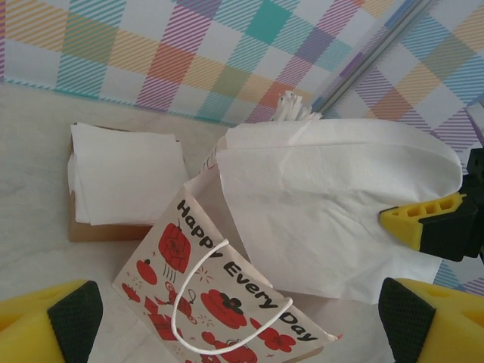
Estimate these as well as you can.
> gripper pushed 20 cm where it points... still short of the big white napkin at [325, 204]?
No
> Looking at the gripper, is the big white napkin off to its left or its right?
Right
